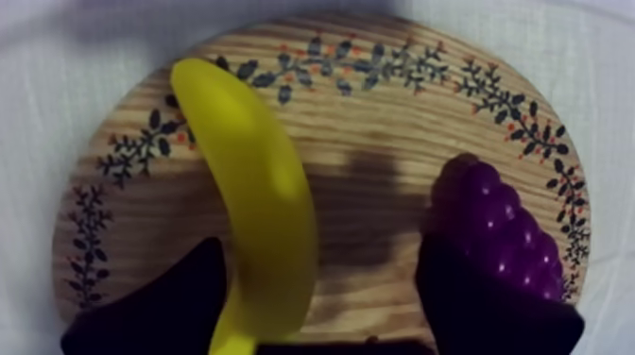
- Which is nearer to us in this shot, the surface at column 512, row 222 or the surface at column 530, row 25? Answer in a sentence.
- It looks like the surface at column 512, row 222 is nearer.
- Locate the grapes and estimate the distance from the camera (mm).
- column 501, row 236, 144 millimetres
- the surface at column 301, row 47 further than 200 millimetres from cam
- Nope
